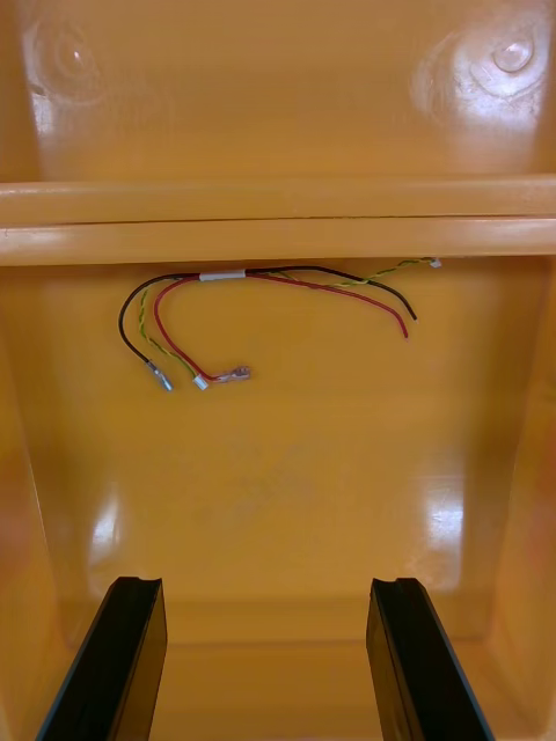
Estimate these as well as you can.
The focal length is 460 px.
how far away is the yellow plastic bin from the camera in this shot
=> 0.224 metres
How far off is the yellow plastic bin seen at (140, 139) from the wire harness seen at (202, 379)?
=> 0.127 metres
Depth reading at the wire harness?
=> 0.259 metres
